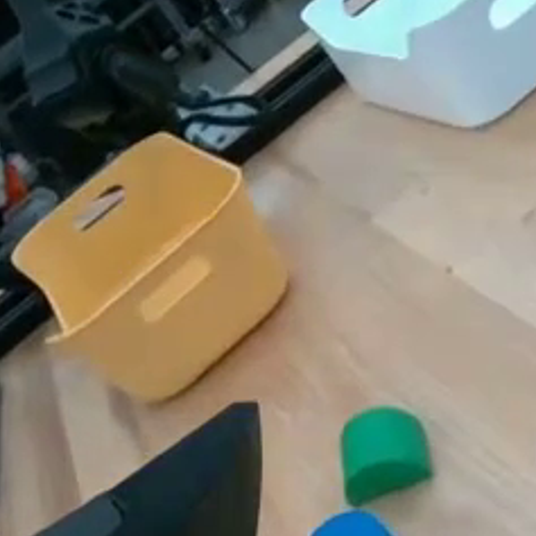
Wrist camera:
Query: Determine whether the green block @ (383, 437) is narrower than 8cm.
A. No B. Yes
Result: B
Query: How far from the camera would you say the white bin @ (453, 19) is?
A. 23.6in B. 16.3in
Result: B
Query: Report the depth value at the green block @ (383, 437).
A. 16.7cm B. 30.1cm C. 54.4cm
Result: B
